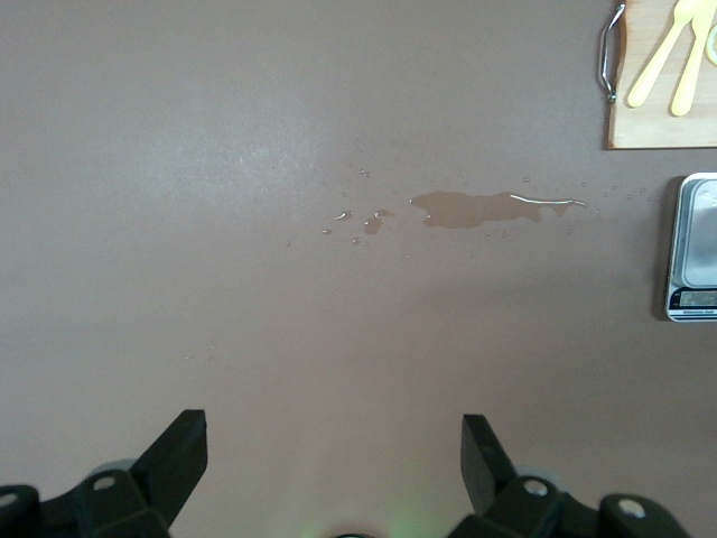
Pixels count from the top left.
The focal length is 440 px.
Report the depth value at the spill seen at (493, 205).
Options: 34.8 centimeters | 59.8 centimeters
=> 59.8 centimeters
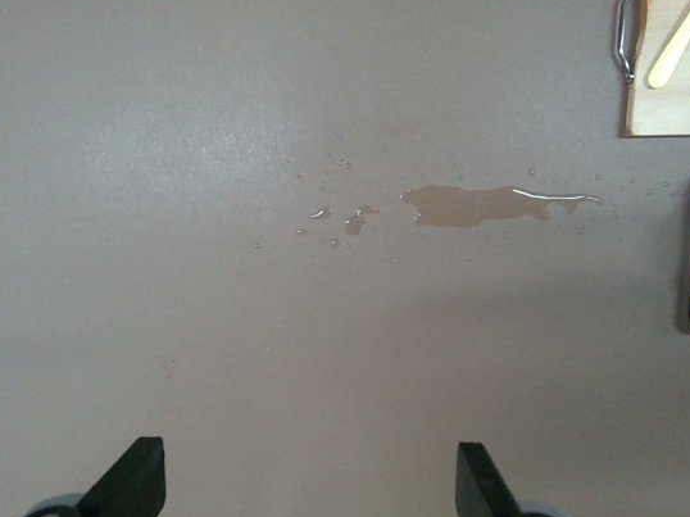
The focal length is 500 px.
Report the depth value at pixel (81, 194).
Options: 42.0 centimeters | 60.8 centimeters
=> 60.8 centimeters
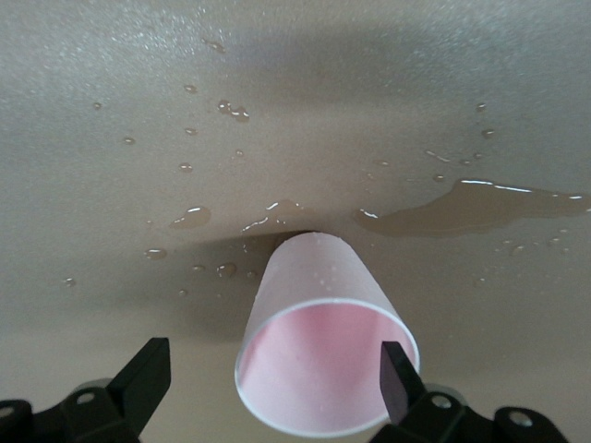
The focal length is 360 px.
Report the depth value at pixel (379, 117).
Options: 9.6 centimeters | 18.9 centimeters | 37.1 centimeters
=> 18.9 centimeters
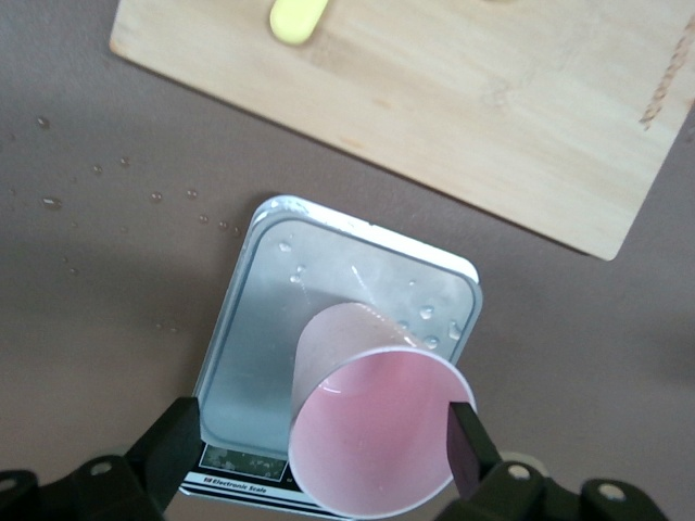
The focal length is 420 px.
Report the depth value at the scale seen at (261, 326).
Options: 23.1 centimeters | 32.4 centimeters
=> 23.1 centimeters
